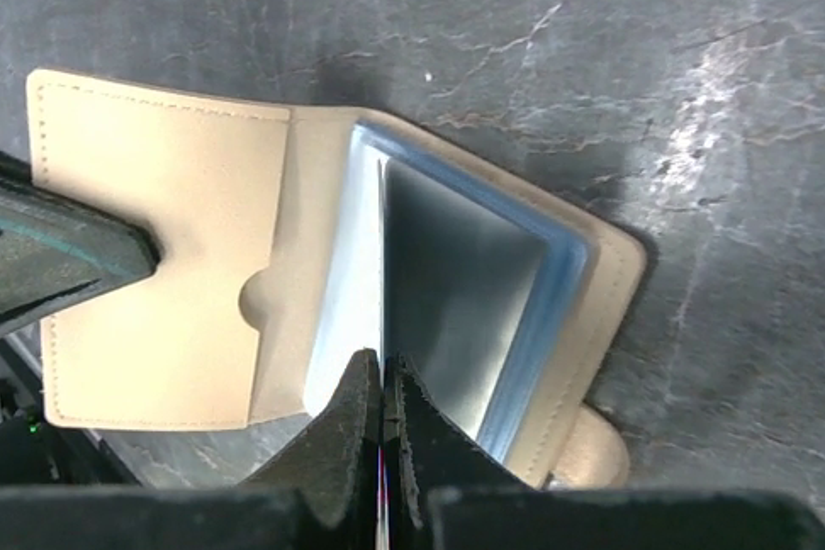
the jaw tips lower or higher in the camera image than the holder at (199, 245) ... lower
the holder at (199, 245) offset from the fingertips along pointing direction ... 1.4 inches
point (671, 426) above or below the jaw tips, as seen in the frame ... below
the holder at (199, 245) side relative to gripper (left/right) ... left
